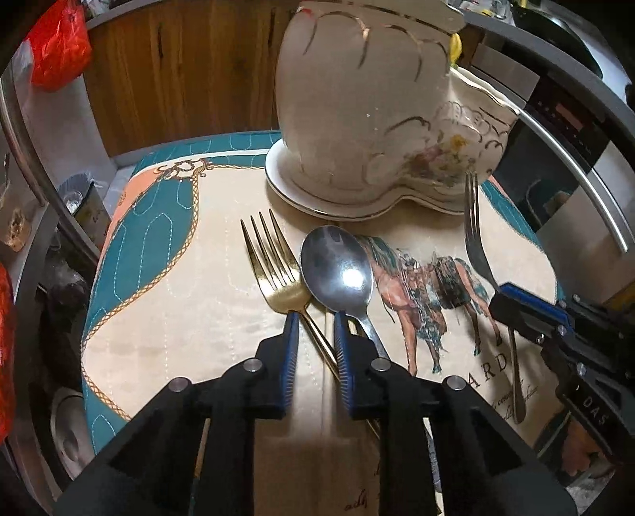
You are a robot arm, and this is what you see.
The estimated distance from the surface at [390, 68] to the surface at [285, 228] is 11 cm.
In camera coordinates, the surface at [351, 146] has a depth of 11 cm.
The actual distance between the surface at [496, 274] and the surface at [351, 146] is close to 17 cm.
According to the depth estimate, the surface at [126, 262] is 12 cm from the camera.
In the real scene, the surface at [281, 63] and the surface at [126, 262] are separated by 15 cm, point to point.
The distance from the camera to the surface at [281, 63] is 9 cm.
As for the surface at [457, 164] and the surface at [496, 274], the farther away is the surface at [496, 274].
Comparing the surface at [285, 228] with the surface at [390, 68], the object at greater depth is the surface at [285, 228].
